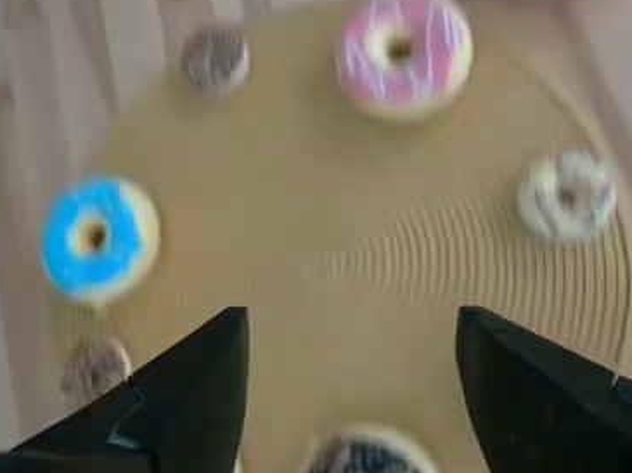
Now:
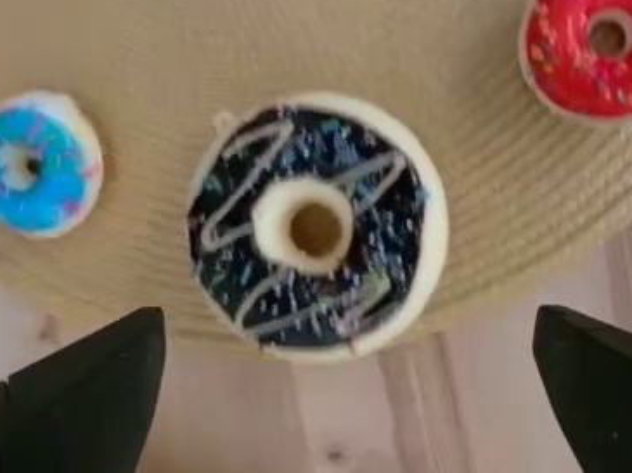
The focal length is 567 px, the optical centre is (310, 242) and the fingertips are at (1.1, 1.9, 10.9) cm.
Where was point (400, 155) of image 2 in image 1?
[414, 470]
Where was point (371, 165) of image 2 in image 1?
out of view
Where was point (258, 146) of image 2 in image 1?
[333, 462]
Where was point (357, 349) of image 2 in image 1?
out of view
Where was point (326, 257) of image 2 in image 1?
out of view
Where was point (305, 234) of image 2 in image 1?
out of view
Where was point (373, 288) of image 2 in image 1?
out of view
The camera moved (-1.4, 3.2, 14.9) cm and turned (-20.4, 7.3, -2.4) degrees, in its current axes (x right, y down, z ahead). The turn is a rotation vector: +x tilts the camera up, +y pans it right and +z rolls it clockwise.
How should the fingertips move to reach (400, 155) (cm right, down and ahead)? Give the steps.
Same point in image 1: (414, 470)
Lens distortion: small
With the camera's turn undone = (414, 470) rotated by (20.4, -7.3, 2.4) degrees = (330, 257)
Parallax in y = 257 - 155 = 102 px
Pixels from centre = 257 - 242 = 15 px
Depth = (focal length * move down - pixels from centre * move ahead) / parallax = (567 * 3.2 - 15 * 14.9) / 102 = (1814.4 - 223.5) / 102 = 1590.9 / 102 = 15.6 cm
Right of the camera = (x - centre x) * depth / focal length = (400 - 310) * 15.6 / 567 = 2.5 cm
Down from the camera = (y - centre y) * depth / focal length = (155 - 242) * 15.6 / 567 = -2.4 cm
From the fingertips = (right, down, depth) - fingertips = (2.5, -2.4, 15.6) - (1.1, 1.9, 10.9) = (1.4, -4.3, 4.7) cm
Between the fingers? no
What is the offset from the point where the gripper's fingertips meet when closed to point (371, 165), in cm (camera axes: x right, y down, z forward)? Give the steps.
Same point in image 1: out of view, so can't triangulate
Depth ~ 16.1 cm
Right of the camera = (x - centre x) * depth / focal length = (371 - 310) * 16.1 / 567 = 1.7 cm
Down from the camera = (y - centre y) * depth / focal length = (165 - 242) * 16.1 / 567 = -2.2 cm
From the fingertips = (right, down, depth) - fingertips = (1.7, -2.2, 16.1) - (1.1, 1.9, 10.9) = (0.6, -4.1, 5.2) cm
Between the fingers? no
